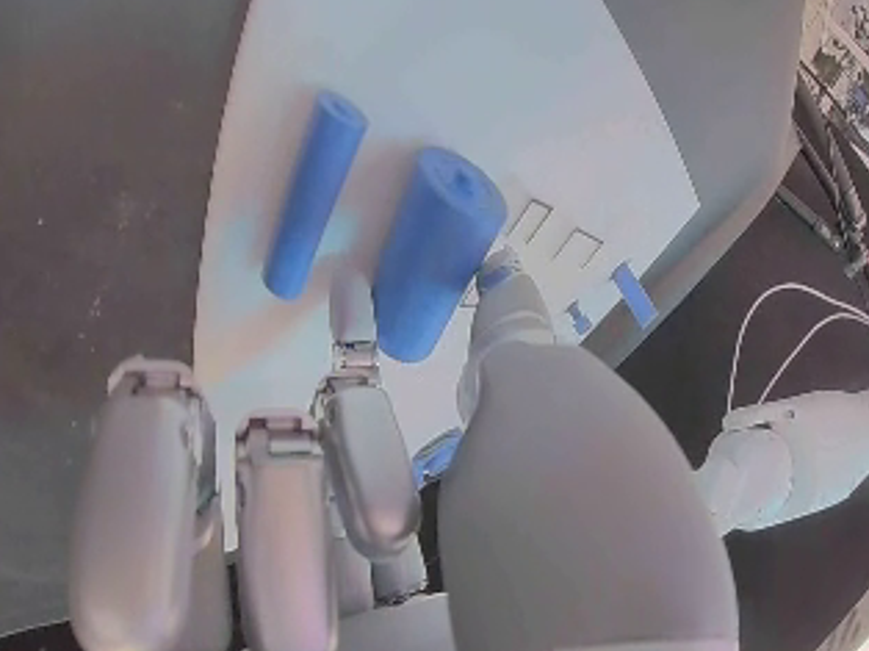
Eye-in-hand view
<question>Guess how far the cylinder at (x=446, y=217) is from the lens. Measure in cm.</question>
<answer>about 10.5 centimeters</answer>
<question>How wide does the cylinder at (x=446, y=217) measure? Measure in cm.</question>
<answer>about 2.9 centimeters</answer>
